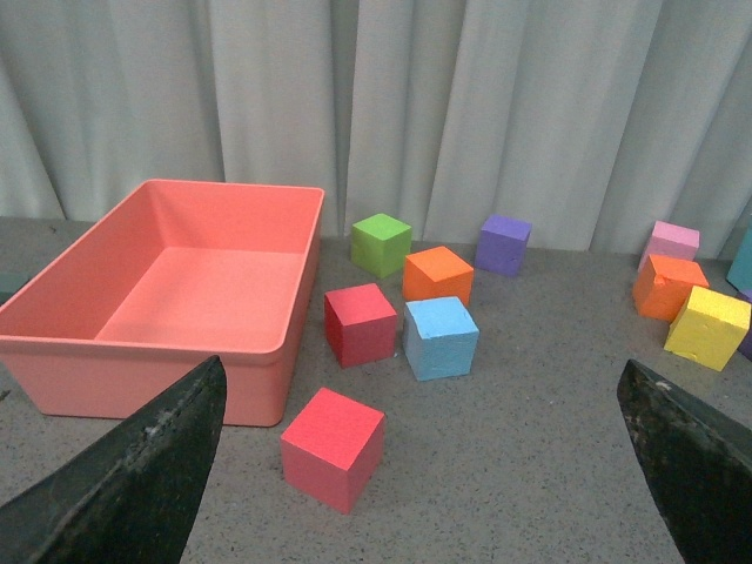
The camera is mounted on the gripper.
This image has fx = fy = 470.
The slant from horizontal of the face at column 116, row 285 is 87 deg.
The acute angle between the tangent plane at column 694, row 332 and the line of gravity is 0 deg.
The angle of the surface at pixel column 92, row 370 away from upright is 6 deg.
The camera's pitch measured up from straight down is 57 deg.
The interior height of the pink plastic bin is 4 inches.
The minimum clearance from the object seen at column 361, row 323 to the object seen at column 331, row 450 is 4 inches.
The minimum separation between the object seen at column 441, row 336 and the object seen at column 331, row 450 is 4 inches.
